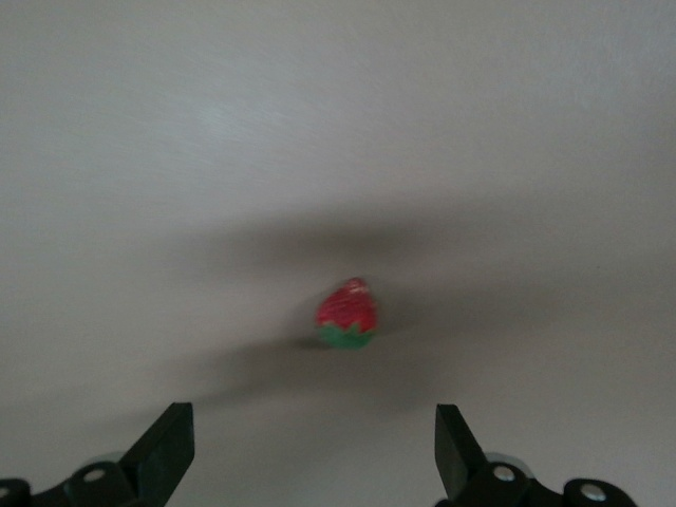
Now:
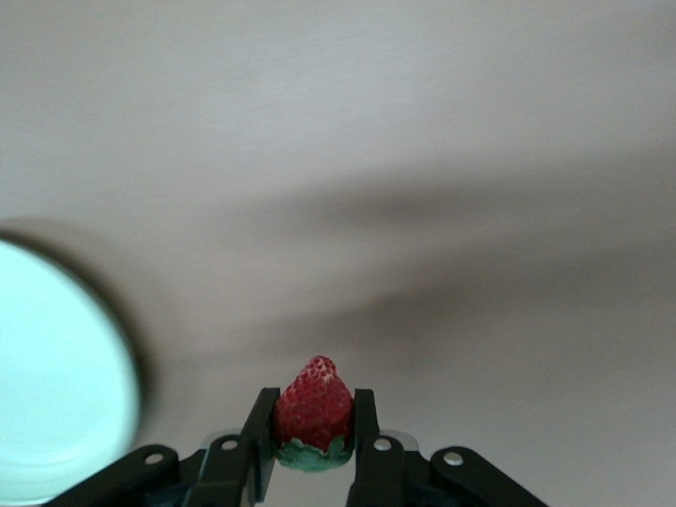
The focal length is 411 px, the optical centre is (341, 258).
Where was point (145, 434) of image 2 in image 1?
out of view
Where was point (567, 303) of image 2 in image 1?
[409, 345]
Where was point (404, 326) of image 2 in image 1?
[233, 377]
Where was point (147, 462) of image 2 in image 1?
on the gripper
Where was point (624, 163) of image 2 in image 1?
[450, 197]
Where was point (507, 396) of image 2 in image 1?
[355, 450]
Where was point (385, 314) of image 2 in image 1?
[210, 363]
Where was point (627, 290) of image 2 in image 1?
[467, 329]
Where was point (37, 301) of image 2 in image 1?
out of view
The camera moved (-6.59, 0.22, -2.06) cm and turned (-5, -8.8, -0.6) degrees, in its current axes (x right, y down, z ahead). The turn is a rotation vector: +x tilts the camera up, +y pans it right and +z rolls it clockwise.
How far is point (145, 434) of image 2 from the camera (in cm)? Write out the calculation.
Same point in image 1: out of view, so can't triangulate
Depth by eye ≈ 29.9 cm
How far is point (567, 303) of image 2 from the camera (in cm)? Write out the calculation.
Same point in image 1: (409, 345)
Lens distortion: small
With the camera's turn undone = (409, 345) rotated by (5, 8.8, 0.6) degrees = (474, 312)
Parallax in x = 474 - 567 = -93 px
Pixels from centre = 474 - 341 = 133 px
Depth = (focal length · move right - pixels from centre · move ahead) / parallax = (411 · (-6.59) - 133 · (-2.06)) / (-93) = (-2708.49 - (-273.98)) / (-93) = -2434.51 / (-93) = 26.2 cm
